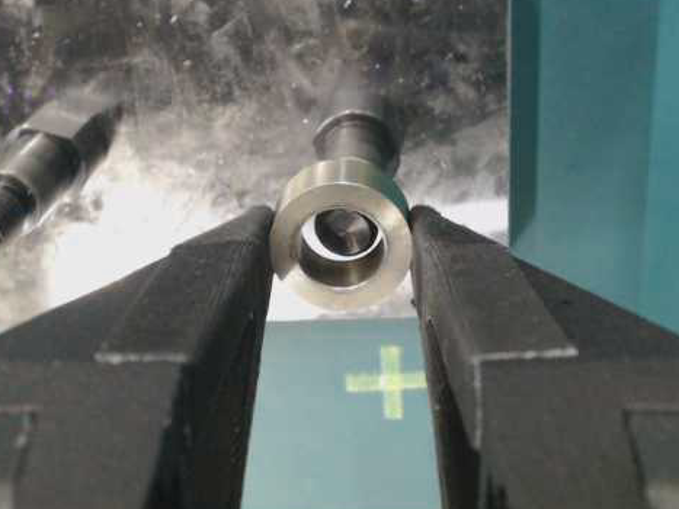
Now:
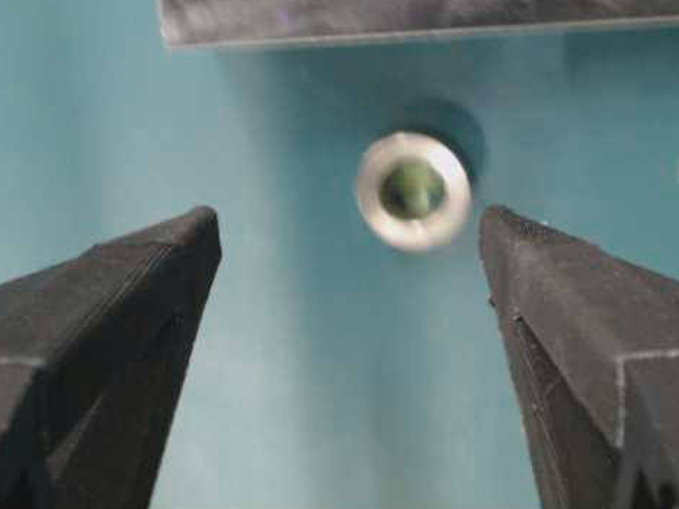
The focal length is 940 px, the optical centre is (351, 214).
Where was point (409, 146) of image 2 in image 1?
hidden
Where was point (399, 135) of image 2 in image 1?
hidden
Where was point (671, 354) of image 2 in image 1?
on the gripper
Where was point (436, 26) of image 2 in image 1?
hidden
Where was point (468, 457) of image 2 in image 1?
out of view
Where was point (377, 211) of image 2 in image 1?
hidden
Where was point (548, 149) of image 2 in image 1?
hidden
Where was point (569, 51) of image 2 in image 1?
hidden
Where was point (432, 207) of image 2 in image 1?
hidden
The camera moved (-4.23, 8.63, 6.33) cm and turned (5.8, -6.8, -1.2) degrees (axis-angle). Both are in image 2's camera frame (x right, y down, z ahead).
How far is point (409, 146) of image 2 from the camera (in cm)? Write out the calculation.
Same point in image 1: hidden, so can't triangulate
Depth by eye ≈ 20.2 cm
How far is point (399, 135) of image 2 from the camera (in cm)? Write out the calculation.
Same point in image 1: hidden, so can't triangulate
Depth by eye ≈ 20.2 cm
